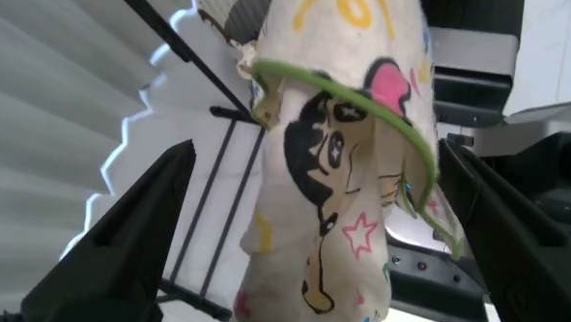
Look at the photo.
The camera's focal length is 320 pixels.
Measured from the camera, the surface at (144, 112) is 4.8 feet away.
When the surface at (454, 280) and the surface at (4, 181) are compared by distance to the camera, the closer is the surface at (454, 280).
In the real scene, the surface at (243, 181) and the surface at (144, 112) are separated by 2.1 feet, point to point.
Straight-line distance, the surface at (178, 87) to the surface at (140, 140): 1.0 feet.
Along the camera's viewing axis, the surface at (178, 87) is 4.8 feet out.
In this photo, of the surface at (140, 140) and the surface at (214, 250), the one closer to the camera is the surface at (214, 250).
